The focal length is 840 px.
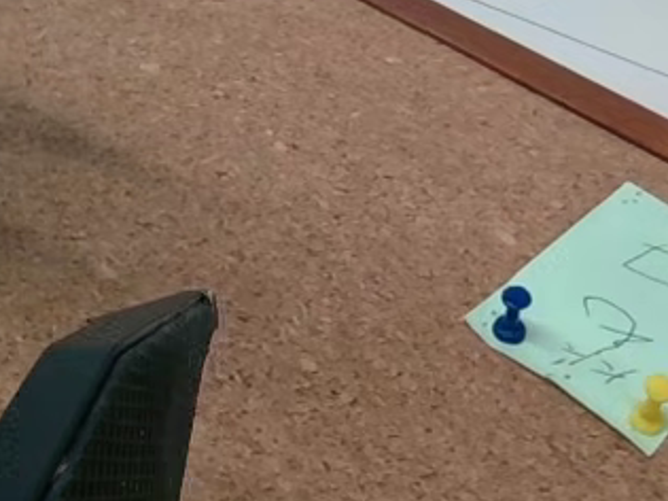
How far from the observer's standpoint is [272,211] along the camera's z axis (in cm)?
21.1

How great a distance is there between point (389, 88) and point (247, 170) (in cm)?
5.9

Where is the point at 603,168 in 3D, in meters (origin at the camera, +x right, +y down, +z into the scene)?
(0.077, -0.023, 0.231)

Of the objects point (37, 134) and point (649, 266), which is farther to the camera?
point (37, 134)

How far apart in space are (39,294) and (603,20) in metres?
0.232

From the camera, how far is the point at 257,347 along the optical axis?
18.0cm

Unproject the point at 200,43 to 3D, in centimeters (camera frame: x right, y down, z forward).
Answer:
(-4.2, -6.5, 26.6)

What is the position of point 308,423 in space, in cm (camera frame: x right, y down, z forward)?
(-0.5, 3.4, 16.6)

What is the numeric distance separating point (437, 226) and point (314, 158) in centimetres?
4.0

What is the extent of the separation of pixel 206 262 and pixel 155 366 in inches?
4.56

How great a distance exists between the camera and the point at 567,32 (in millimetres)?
304

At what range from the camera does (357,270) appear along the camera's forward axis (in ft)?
0.648

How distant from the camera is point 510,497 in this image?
15.6 cm

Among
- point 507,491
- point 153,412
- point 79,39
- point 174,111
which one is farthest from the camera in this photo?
point 79,39

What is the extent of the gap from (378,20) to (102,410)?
0.234 meters

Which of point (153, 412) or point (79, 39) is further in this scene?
point (79, 39)

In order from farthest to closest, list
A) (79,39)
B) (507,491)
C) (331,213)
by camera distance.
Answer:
1. (79,39)
2. (331,213)
3. (507,491)

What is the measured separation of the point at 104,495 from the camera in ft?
0.231

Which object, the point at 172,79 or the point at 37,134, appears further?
the point at 172,79

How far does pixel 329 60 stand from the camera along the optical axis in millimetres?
264

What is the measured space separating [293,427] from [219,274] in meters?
0.045

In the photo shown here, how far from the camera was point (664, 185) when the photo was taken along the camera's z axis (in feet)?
0.745

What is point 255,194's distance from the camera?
0.215m
